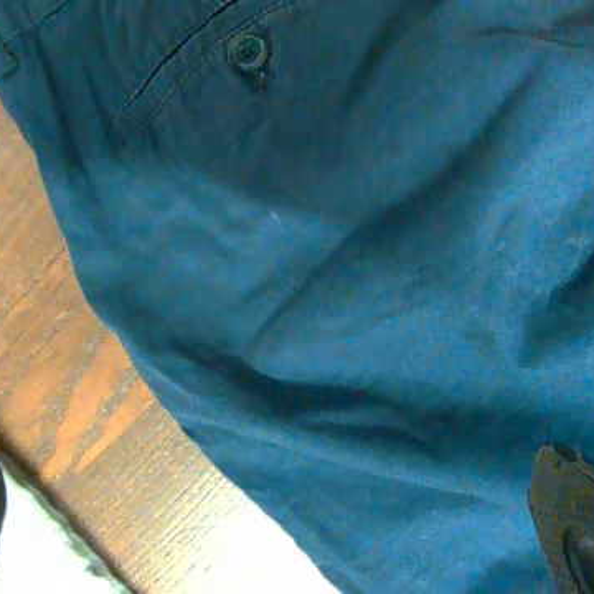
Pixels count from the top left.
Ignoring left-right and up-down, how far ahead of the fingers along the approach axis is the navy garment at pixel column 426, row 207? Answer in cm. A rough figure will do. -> 11
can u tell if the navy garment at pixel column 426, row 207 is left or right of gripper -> right
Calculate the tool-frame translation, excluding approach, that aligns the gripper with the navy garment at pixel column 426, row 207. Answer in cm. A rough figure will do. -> right 6, up 2
